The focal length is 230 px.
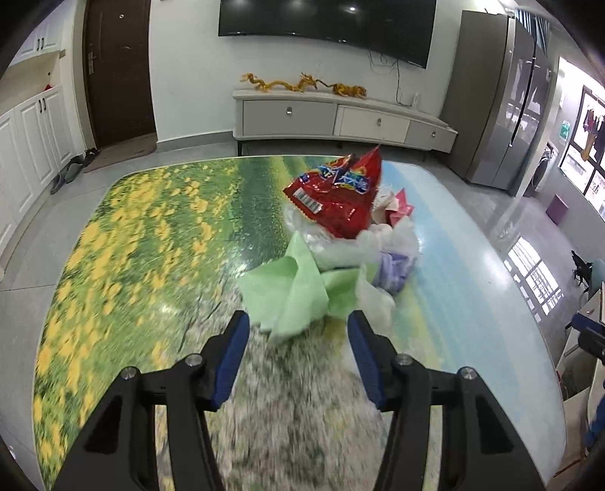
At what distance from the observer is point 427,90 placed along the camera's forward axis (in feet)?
4.692

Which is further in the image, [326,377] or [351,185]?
[351,185]

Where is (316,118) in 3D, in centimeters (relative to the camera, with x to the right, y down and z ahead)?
(11.0, -85.3, 128.0)

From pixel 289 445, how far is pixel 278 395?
3.6 cm

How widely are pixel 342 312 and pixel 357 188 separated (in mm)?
97

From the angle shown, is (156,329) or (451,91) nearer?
(156,329)

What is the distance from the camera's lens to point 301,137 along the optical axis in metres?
1.361

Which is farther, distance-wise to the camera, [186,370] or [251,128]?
[251,128]

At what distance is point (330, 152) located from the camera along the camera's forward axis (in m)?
1.478

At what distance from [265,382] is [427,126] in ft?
6.512

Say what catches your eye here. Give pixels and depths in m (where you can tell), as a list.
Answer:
- fridge (503, 113)
- crumpled green sheet (299, 291): 0.146 m
- red snack bag (340, 200): 0.183 m
- purple wrapper (393, 268): 0.178 m
- pink packet (401, 208): 0.240 m
- printed table (151, 234): 0.219 m

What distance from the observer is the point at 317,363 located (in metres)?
0.151

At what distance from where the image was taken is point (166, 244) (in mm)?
212

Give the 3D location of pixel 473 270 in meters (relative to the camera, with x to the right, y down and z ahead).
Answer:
(0.212, 0.019, 0.224)

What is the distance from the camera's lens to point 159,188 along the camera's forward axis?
0.279 m

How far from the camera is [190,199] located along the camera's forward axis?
0.866 ft

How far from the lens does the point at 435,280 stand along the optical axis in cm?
20.9

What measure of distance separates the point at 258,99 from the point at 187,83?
1.904ft
